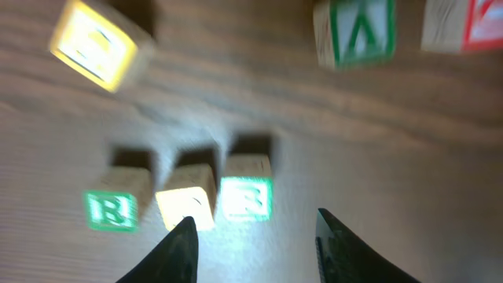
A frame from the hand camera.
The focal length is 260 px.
Prompt: Compared to the cube at [355, 30], is the green block at [111, 205] down or up on screen?
Options: up | down
Response: down

Prompt: Would translating the gripper in the image's +x direction increase its horizontal distance from the cube at [355, 30]?
Options: Yes | No
Response: No

Prompt: In the photo, is the green block at [111, 205] right or left of the cube at [355, 30]?
Options: left | right
Response: left

